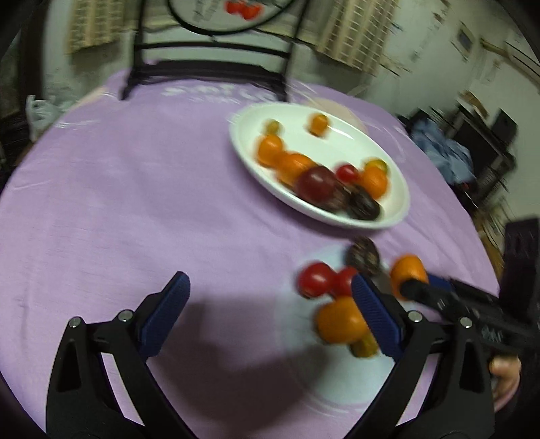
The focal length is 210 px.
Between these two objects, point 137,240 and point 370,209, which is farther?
point 370,209

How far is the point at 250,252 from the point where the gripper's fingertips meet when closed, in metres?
0.046

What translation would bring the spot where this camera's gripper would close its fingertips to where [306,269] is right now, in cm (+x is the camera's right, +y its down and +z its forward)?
(2.9, 0.9, 2.6)

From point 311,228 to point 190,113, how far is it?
0.826ft

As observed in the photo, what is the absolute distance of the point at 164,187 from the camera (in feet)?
0.623

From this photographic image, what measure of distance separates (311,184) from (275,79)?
1.176 feet

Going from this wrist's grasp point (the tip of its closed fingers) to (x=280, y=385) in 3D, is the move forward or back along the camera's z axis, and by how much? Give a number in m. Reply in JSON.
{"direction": "back", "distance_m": 0.020}

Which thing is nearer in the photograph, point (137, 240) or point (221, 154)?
point (137, 240)

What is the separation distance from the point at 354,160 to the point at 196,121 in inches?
10.10

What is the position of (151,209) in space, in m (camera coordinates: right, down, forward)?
(-0.110, -0.005, 0.170)

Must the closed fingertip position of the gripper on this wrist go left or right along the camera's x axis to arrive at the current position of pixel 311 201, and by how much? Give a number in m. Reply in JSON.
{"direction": "right", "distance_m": 0.035}

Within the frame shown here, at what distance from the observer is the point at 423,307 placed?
6.85 inches

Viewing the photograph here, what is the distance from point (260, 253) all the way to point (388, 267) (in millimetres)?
145

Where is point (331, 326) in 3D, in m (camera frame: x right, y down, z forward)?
(0.043, 0.078, 0.125)

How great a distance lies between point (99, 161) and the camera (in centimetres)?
18.2

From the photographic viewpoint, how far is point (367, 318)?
0.285 ft

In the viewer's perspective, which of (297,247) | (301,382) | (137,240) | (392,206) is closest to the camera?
(301,382)

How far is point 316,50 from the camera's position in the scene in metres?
0.737

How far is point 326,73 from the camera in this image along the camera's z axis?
919 millimetres

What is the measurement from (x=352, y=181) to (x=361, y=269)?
111mm

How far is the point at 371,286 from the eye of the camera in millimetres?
93

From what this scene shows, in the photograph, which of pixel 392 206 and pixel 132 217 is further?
pixel 392 206

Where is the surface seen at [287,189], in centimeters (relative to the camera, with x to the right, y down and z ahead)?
(1.9, -2.7, 22.1)

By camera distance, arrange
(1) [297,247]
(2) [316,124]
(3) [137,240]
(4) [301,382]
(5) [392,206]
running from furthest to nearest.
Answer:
(2) [316,124], (5) [392,206], (1) [297,247], (3) [137,240], (4) [301,382]

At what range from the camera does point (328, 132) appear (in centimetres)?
33.4

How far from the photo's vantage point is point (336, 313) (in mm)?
128

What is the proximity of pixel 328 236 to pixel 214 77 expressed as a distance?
1.371 ft
